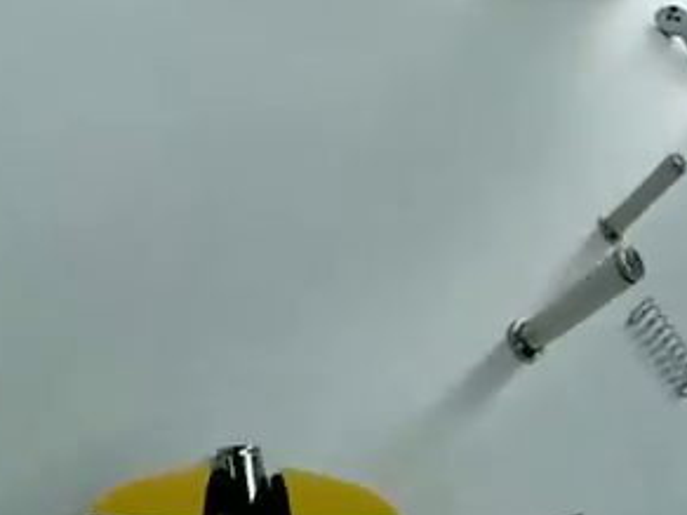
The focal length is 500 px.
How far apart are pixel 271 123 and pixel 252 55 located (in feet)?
0.160

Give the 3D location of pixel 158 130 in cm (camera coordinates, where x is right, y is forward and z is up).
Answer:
(-7.0, 17.7, 4.9)

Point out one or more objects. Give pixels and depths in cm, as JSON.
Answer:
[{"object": "pin", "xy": [238, 471], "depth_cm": 11.0}]

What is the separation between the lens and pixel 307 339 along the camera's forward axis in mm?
152

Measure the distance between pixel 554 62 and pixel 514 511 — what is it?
1.037 ft

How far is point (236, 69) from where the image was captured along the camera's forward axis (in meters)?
0.210

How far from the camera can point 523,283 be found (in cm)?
19.6

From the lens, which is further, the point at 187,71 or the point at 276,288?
the point at 187,71

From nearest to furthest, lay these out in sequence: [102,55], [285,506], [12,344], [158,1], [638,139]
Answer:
1. [285,506]
2. [12,344]
3. [102,55]
4. [158,1]
5. [638,139]

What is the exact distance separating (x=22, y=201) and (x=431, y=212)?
0.155m

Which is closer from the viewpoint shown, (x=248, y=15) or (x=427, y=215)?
(x=427, y=215)

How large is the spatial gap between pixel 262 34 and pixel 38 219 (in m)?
0.150

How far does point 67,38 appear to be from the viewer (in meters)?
0.191

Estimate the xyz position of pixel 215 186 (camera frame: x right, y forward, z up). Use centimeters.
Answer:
(-4.5, 17.1, 2.5)

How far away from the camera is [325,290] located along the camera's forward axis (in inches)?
6.44

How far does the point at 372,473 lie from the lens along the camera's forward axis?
0.136m

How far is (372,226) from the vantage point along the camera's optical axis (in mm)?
185

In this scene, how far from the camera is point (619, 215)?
227mm
